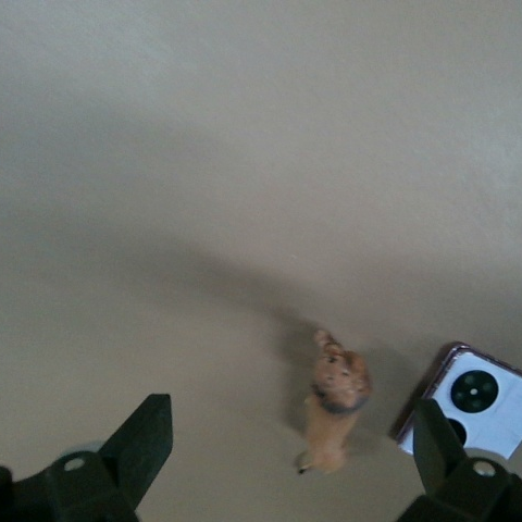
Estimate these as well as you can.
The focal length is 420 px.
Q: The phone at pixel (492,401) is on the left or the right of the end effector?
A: right
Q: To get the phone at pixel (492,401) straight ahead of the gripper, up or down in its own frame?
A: down
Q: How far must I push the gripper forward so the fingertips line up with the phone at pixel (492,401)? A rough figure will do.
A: 11 cm
